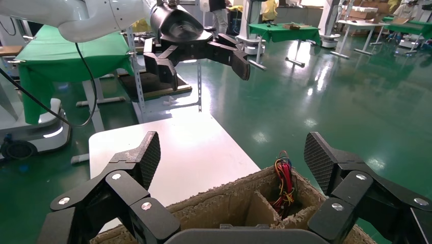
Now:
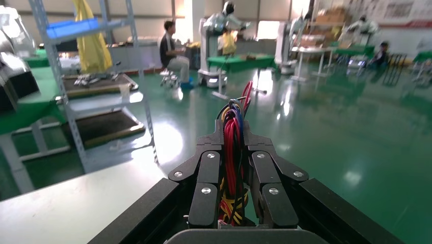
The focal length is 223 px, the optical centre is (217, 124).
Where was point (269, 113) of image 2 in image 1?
[302, 87]
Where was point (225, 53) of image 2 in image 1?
[265, 19]
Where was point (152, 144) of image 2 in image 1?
[198, 103]
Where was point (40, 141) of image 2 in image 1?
[98, 89]
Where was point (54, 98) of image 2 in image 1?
[127, 53]
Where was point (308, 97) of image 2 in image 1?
[346, 75]
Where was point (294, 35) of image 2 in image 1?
[343, 6]
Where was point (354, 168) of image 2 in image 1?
[383, 150]
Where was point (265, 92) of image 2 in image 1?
[303, 65]
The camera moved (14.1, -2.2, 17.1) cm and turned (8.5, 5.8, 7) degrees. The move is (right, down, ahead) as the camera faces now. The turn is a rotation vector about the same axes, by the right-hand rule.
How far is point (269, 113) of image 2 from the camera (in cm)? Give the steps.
Match in image 1: (302, 87)
Lens distortion: small
With the camera's turn undone = (302, 87) rotated by (-8.5, -5.8, -7) degrees = (273, 113)
Shift in x = 273 - 269 = 4 px, too small to triangulate
Depth by eye ≈ 340.5 cm
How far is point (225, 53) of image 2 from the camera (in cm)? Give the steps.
Match in image 1: (265, 19)
Lens distortion: small
With the camera's turn undone = (265, 19) rotated by (-8.5, -5.8, -7) degrees = (230, 55)
Shift in x = 230 - 225 = 5 px, too small to triangulate
Depth by eye ≈ 615.9 cm
